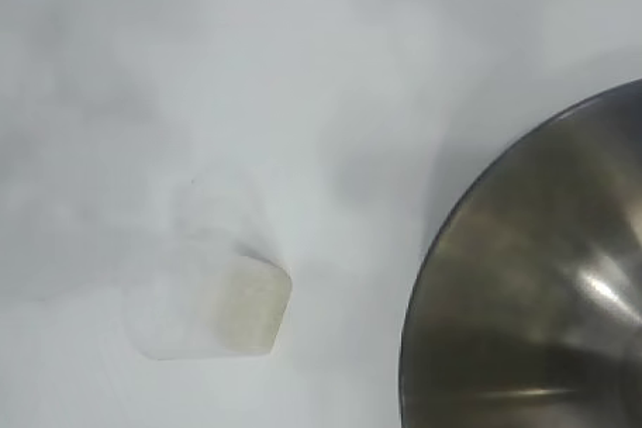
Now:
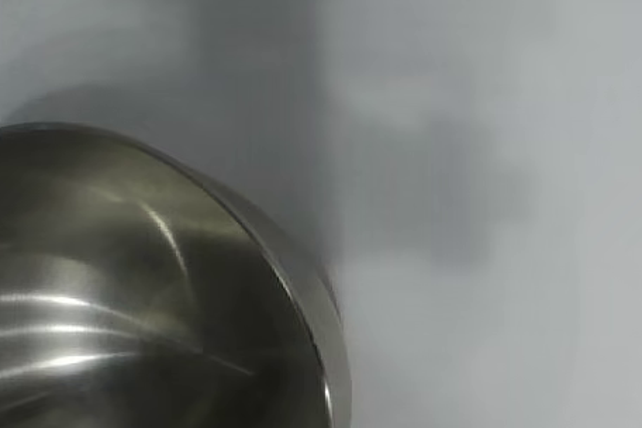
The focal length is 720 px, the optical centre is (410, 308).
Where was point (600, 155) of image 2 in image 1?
out of view
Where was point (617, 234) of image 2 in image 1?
out of view
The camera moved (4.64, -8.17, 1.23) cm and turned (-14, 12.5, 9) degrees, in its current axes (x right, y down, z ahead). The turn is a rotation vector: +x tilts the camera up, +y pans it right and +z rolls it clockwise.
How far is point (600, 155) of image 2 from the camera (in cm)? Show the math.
In image 1: out of view, so can't triangulate
Depth ≈ 27.3 cm
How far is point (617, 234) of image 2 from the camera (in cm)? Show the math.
In image 1: out of view, so can't triangulate
Depth ≈ 27.4 cm
